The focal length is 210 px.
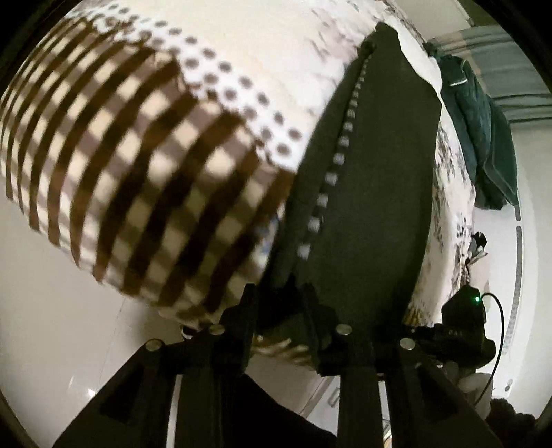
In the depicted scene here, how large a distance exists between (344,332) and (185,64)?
184mm

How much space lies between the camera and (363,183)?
0.618ft

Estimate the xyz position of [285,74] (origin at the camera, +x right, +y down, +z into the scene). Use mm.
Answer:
(6, -137, 147)

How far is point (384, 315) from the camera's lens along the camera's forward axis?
21.6cm

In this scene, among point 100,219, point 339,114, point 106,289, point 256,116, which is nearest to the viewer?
point 100,219

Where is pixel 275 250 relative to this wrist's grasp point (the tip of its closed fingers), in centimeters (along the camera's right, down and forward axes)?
(-0.2, -2.3, 1.6)

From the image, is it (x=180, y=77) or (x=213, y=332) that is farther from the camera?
(x=180, y=77)

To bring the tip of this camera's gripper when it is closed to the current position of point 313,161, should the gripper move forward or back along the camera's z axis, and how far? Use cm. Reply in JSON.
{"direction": "forward", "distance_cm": 2.6}

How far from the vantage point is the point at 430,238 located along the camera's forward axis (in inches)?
12.18

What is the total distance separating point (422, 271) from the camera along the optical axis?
29.1 centimetres

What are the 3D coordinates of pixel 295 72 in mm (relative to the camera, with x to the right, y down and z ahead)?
(15, -145, 152)

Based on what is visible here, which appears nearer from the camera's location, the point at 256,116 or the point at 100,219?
the point at 100,219

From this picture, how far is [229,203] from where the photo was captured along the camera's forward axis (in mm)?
129

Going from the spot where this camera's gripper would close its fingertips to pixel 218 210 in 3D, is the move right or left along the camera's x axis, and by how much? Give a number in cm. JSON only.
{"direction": "left", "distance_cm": 3.7}

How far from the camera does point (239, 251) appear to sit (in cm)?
13.6

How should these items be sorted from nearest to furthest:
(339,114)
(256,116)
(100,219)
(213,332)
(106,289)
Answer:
(213,332)
(100,219)
(256,116)
(339,114)
(106,289)

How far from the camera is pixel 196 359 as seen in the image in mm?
63

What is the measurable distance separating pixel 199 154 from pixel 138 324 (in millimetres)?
597

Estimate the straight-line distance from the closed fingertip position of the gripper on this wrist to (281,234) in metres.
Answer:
0.038

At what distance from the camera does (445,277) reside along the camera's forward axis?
397 millimetres

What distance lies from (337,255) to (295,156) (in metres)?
0.088

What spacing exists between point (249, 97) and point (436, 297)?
0.494 metres

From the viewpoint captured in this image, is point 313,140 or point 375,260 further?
point 375,260

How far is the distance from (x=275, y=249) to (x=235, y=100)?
11.0cm

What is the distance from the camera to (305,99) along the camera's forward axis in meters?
0.158

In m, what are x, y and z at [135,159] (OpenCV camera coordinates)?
(-0.084, -0.043, 0.098)

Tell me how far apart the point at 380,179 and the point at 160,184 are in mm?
203
